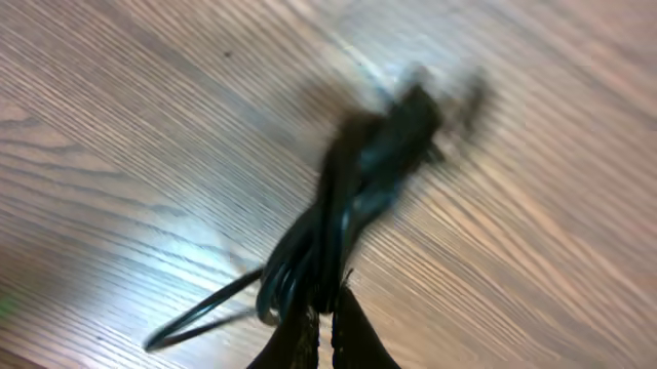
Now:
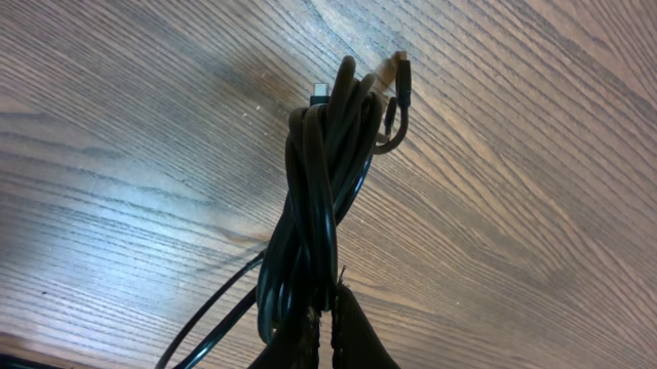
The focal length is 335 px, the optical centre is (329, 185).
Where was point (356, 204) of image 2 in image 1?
[409, 275]
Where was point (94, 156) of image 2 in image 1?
[161, 213]
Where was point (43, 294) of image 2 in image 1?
[98, 340]
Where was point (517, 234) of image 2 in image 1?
[591, 320]
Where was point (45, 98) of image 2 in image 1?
[127, 160]
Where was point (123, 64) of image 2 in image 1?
[197, 131]
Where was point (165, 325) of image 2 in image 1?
out of view
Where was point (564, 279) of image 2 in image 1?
out of view
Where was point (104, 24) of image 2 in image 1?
[185, 96]
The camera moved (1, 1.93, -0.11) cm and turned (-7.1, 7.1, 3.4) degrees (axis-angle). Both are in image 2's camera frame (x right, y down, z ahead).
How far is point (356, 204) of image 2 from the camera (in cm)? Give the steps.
In image 1: (409, 275)
Lens distortion: small
With the camera's turn undone = (409, 275) rotated by (7.1, -7.1, -3.4) degrees = (368, 227)
Disparity in y = 227 - 204 = 23 px
Pixels from centre = 227 - 185 = 42 px
Depth = (focal length * move down - pixels from centre * move ahead) / disparity = (335 * 1.93 - 42 * (-0.11)) / 23 = (646.55 - (-4.62)) / 23 = 651.17 / 23 = 28.3 cm
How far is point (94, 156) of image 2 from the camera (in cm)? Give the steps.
In image 1: (161, 213)
Lens distortion: small
With the camera's turn undone = (161, 213) rotated by (7.1, -7.1, -3.4) degrees = (107, 184)
Disparity in y = 184 - 156 = 28 px
Pixels from centre = 184 - 185 = -1 px
Depth = (focal length * move down - pixels from centre * move ahead) / disparity = (335 * 1.93 - (-1) * (-0.11)) / 28 = (646.55 - 0.11) / 28 = 646.44 / 28 = 23.1 cm
